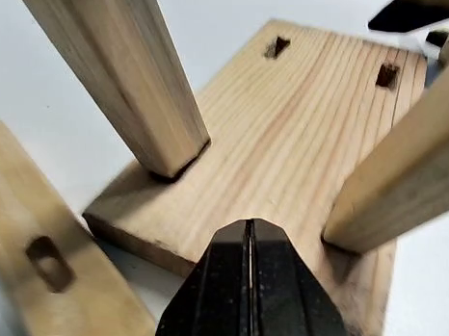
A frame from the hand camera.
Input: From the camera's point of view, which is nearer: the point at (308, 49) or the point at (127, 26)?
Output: The point at (127, 26)
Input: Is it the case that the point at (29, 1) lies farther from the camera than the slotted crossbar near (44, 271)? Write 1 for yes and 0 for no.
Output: 0
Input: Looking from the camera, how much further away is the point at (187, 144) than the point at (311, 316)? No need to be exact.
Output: Approximately 81 mm
